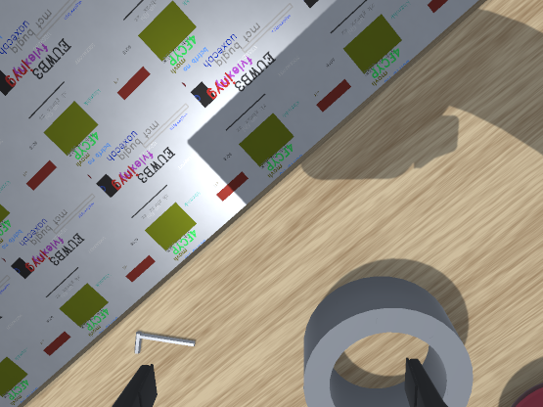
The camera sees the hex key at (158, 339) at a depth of 37 cm.
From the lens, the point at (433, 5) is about 107 cm away.
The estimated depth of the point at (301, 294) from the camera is 36 cm.
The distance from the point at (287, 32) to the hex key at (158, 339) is 88 cm.
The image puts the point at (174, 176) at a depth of 121 cm.
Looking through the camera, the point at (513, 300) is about 35 cm away.
